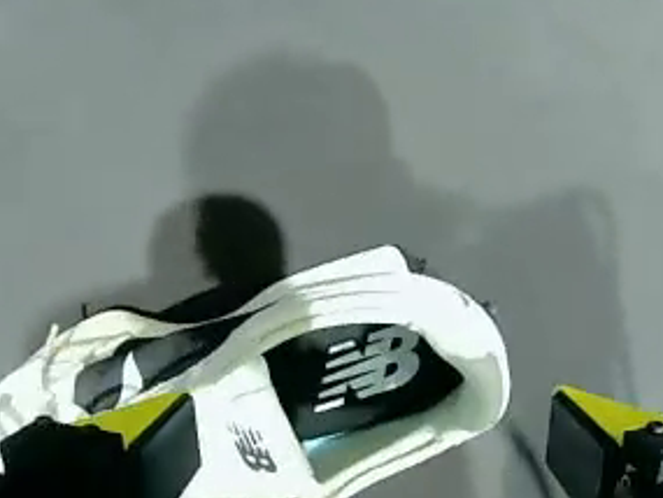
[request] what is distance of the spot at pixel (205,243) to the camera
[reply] about 25.7 centimeters
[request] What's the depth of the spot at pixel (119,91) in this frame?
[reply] about 24.7 centimeters
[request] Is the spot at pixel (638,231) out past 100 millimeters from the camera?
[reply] yes
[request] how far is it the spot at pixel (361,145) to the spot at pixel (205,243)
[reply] about 9.9 centimeters
